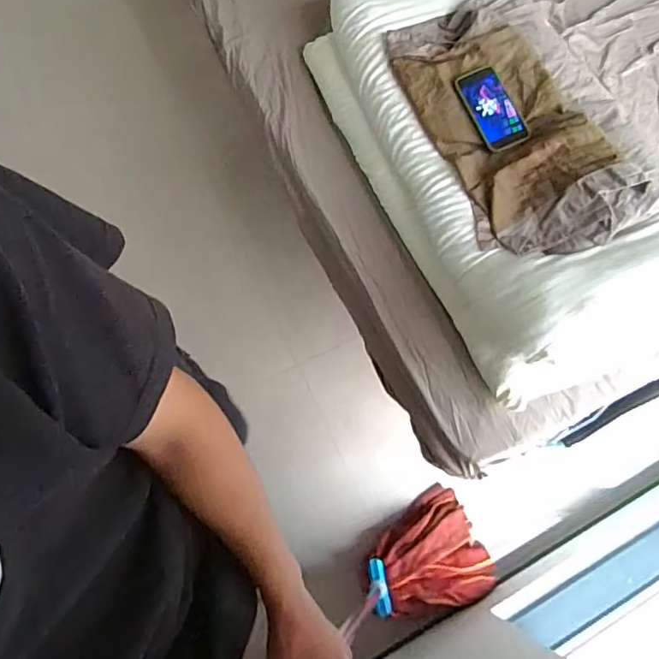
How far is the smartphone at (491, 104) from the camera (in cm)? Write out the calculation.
Edge pixels: (470, 71), (511, 146)
Physical span parallel to the image plane ~ 15.6 cm
Span in pixels = sqrt((511 - 470)**2 + (146 - 71)**2) = 85 px
Focal length ~ 540 px
Depth = focal length * physical span / span in pixels = 540 * 15.6 / 85 = 99.1 cm
